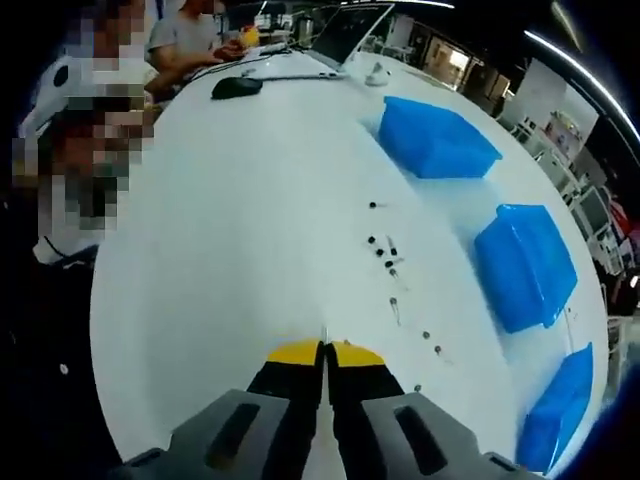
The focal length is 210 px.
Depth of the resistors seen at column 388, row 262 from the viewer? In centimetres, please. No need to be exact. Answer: 15
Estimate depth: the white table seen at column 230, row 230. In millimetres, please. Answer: 154
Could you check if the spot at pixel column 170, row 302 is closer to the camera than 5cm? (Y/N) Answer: N
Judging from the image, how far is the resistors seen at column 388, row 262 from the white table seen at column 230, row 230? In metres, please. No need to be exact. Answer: 0.12
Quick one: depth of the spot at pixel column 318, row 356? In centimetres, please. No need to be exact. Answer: 8
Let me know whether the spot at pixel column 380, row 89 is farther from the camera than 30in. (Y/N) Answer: N
